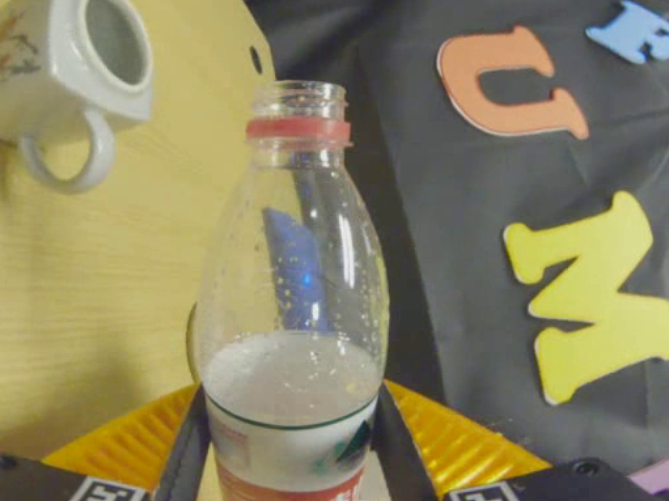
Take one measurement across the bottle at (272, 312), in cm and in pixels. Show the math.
Real span ≈ 5.5 cm
Opposite edges: (198, 301), (386, 329)
Span in pixels = √((386 - 198)² + (329 - 301)²) = 190 px
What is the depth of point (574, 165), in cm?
63.2
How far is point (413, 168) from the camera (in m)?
0.683
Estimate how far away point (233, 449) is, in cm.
11.1
